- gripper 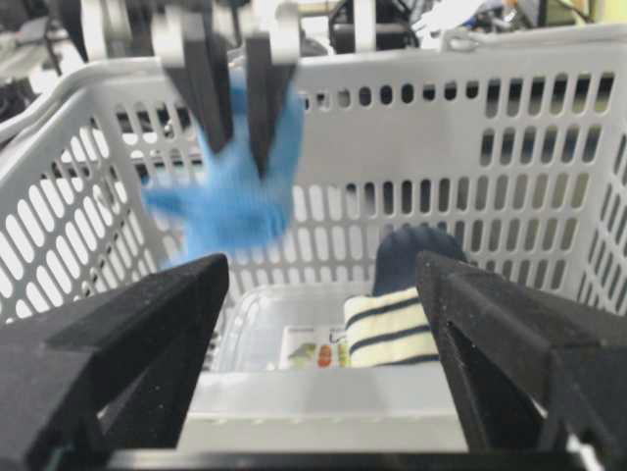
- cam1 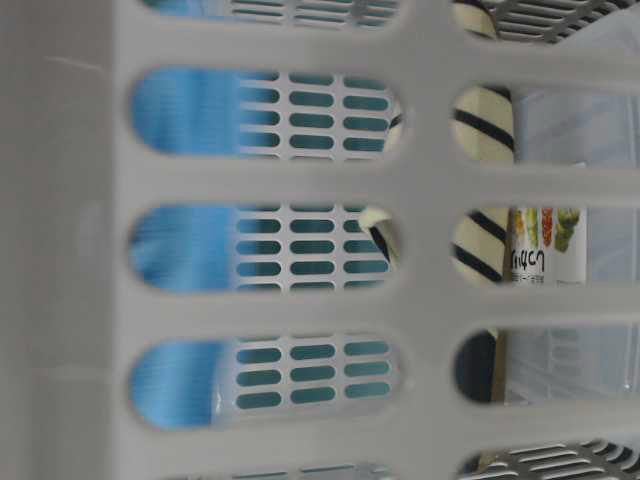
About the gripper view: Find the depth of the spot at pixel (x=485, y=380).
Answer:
~12.4cm
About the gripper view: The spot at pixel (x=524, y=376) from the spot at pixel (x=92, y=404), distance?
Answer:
~6.0cm
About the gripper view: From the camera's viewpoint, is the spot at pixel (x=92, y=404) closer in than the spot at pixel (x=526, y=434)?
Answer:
yes
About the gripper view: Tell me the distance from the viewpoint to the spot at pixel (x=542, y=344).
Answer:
~8.7cm
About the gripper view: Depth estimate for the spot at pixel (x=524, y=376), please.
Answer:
~9.1cm
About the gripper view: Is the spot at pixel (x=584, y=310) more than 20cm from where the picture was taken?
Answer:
no
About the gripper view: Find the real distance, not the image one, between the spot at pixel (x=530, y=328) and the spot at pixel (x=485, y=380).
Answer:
~3.3cm
